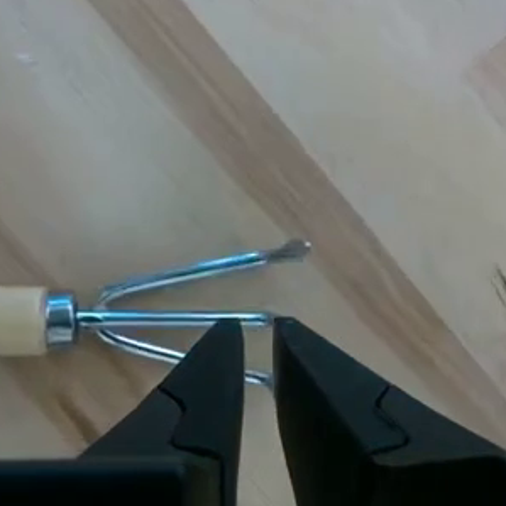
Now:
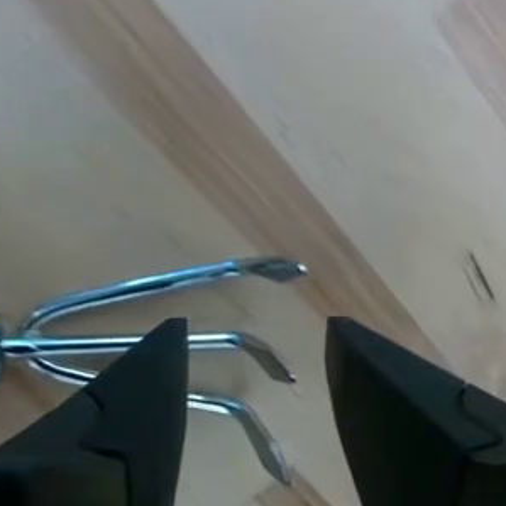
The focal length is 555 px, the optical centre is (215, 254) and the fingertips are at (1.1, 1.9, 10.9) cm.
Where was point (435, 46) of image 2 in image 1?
[463, 93]
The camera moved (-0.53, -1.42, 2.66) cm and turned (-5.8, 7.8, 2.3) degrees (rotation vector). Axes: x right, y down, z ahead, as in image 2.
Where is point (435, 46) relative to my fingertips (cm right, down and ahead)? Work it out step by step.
In image 1: (463, 93)
Lens distortion: small
With the camera's turn undone = (463, 93) rotated by (5.8, -7.8, -2.3) degrees = (376, 31)
Shift in x = 376 - 435 = -59 px
Pixels from centre = 376 - 215 = 161 px
Depth = (focal length * move right - pixels from centre * move ahead) / shift = (555 * (-0.53) - 161 * 2.66) / (-59) = (-294.15 - 428.26) / (-59) = -722.41 / (-59) = 12.2 cm
Right of the camera = (x - centre x) * depth / focal length = (435 - 215) * 12.2 / 555 = 4.8 cm
Down from the camera = (y - centre y) * depth / focal length = (46 - 254) * 12.2 / 555 = -4.6 cm
From the fingertips = (right, down, depth) - fingertips = (4.8, -4.6, 12.2) - (1.1, 1.9, 10.9) = (3.7, -6.5, 1.3) cm
Between the fingers? no
